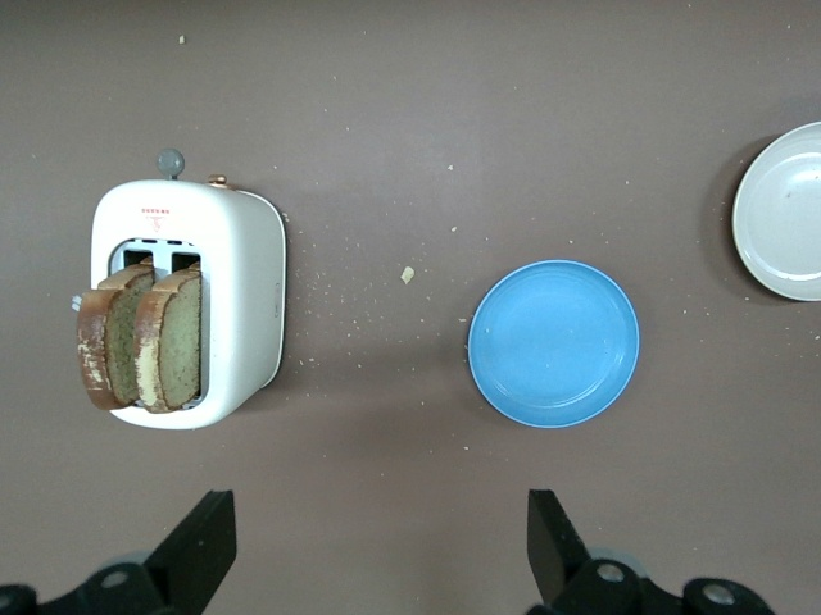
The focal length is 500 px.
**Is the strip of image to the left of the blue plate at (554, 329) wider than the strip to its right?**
yes

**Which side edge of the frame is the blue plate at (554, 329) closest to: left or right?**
right

